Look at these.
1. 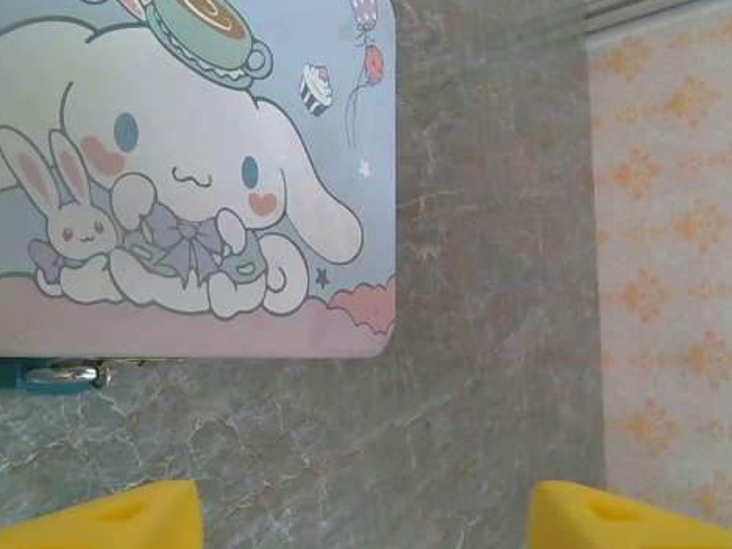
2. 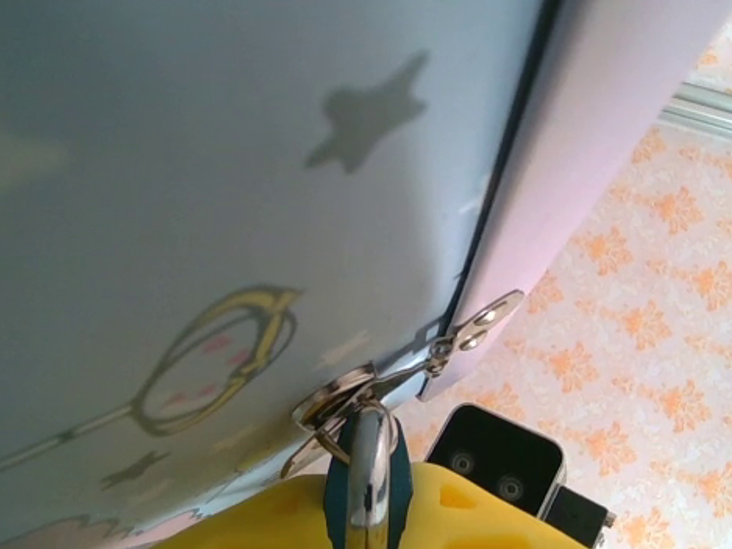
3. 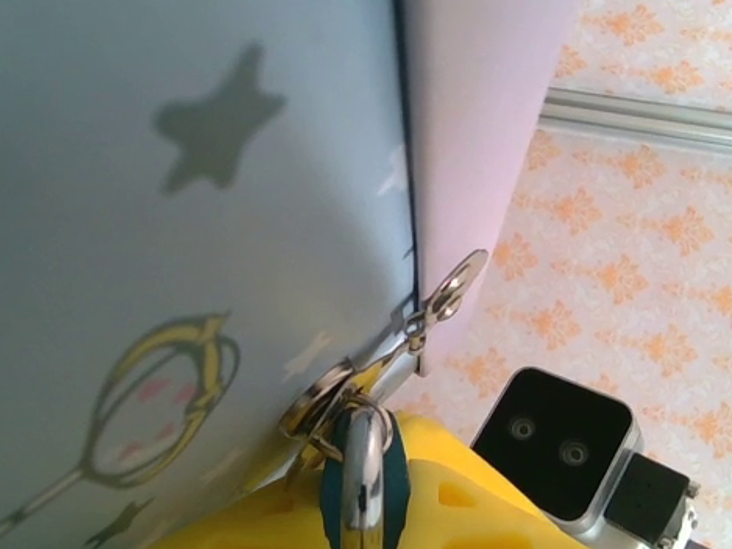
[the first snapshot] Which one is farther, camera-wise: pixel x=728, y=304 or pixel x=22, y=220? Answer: pixel x=728, y=304
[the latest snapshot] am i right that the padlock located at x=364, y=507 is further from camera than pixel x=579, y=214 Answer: no
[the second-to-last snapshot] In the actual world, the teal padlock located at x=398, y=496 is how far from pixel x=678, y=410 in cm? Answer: 68.7 cm
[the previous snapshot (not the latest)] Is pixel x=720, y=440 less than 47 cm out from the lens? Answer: no
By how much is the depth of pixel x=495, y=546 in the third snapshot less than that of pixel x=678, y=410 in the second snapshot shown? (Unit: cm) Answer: 59.7 cm
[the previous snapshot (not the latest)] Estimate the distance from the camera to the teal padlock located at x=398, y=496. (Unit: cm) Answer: 8.1 cm
